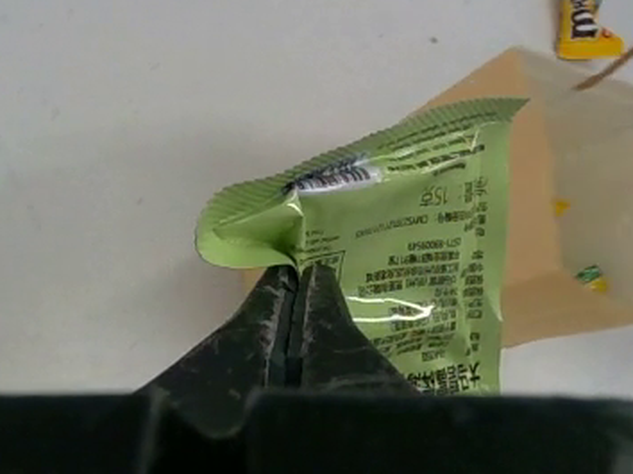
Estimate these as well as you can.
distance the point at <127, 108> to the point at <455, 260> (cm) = 28.1
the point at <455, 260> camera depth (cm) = 16.4
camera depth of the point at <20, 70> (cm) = 36.9
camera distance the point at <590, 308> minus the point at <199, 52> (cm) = -19.2
